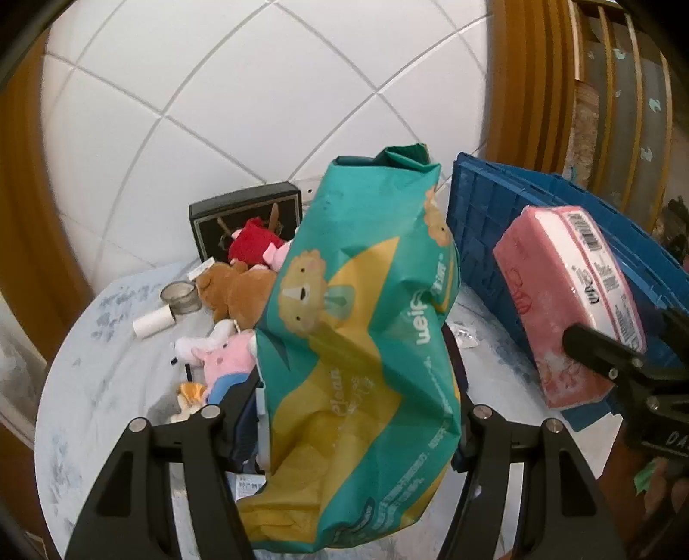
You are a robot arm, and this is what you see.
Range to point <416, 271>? 6.4 centimeters.
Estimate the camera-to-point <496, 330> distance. 48.9 centimeters.
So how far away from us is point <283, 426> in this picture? 7.5 centimeters.
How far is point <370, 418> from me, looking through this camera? 6.7 centimeters.
